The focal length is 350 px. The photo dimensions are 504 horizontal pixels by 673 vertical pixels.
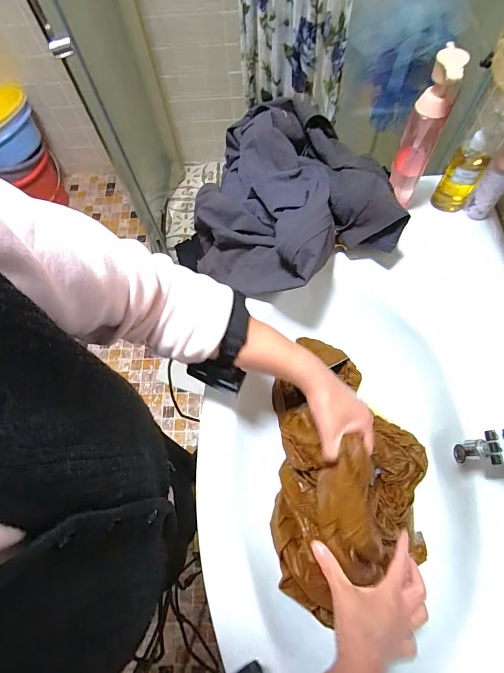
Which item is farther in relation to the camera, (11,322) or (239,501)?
(239,501)

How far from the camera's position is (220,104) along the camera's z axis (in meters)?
1.811

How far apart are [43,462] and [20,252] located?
125 mm

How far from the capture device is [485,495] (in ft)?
1.595

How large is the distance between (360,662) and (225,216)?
61.3cm

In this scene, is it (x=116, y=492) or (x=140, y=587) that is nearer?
(x=116, y=492)

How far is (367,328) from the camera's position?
64.5 cm

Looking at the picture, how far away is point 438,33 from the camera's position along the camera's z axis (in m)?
0.618

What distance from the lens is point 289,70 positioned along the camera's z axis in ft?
1.928

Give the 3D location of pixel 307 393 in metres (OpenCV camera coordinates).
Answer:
(0.066, 0.067, 0.417)

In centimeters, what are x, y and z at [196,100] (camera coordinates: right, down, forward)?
(-28.2, -119.2, 179.2)

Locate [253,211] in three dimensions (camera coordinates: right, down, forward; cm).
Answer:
(0.2, -21.6, 61.5)

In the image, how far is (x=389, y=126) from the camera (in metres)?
0.778

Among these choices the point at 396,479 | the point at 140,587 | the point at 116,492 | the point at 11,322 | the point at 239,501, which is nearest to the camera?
the point at 11,322

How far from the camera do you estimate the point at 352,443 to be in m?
0.418

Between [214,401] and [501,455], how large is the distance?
0.363m

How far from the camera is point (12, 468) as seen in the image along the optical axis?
7.62 inches

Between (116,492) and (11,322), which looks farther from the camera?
(116,492)

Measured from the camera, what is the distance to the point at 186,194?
1919 mm

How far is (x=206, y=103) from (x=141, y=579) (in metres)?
2.056

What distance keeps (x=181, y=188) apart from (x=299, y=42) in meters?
1.489

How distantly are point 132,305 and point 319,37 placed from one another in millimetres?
521

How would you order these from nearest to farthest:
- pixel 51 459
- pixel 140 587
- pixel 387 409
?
pixel 51 459, pixel 140 587, pixel 387 409
